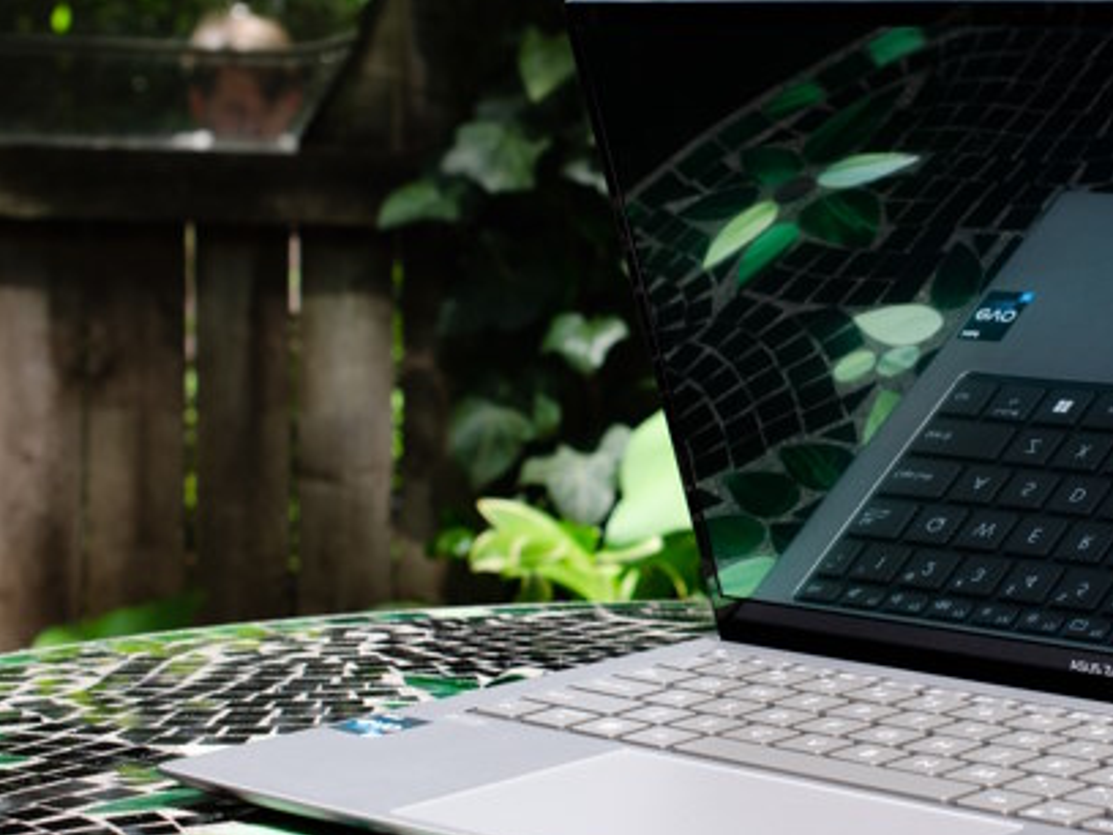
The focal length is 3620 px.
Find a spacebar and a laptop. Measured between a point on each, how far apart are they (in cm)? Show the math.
Spacebar: at (827, 768), depth ≈ 91.5 cm
Laptop: at (1051, 478), depth ≈ 99.1 cm
Offset in the image plane ≈ 9.4 cm
Depth offset = 99.1 − 91.5 = 7.6 cm
Distance = √(offset in the image plane² + depth offset²) = √(9.4² + 7.6²) = 12.1 cm
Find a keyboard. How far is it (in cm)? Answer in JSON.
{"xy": [1002, 754], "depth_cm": 92.1}
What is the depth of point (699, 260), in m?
1.059
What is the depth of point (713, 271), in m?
1.057
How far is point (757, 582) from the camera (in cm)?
107.2
